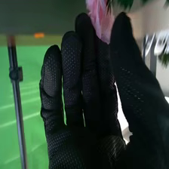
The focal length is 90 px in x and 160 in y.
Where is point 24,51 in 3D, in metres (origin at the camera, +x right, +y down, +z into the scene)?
(-0.729, -0.217, 1.013)

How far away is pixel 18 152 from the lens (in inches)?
42.57

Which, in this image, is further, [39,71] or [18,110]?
[39,71]

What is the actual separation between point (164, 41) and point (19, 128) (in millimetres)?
3110

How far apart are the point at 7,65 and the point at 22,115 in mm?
373

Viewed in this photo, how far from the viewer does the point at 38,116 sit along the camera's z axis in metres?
1.16

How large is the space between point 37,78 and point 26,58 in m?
0.18

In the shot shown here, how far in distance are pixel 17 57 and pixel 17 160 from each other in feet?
2.39

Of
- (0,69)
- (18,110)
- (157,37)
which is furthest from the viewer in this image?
(157,37)

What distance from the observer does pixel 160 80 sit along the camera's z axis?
314.5 cm

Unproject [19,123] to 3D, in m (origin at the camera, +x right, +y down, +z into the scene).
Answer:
(-0.241, 0.082, 0.311)

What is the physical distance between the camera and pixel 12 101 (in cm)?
102.1

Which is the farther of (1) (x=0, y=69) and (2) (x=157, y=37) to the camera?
(2) (x=157, y=37)

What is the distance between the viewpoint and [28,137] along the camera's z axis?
1.12 metres

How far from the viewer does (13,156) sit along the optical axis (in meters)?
1.05

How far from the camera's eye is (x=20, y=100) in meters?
0.31

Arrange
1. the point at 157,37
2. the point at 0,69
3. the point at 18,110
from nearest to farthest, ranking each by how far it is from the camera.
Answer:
the point at 18,110 → the point at 0,69 → the point at 157,37

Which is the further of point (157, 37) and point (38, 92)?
point (157, 37)

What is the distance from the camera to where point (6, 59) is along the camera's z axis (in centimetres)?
96.4

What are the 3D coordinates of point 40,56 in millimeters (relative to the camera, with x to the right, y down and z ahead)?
(-569, -201, 1092)

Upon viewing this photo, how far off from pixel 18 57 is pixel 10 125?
472 mm

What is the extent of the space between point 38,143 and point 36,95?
0.39 meters

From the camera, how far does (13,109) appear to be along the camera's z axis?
1.03 meters
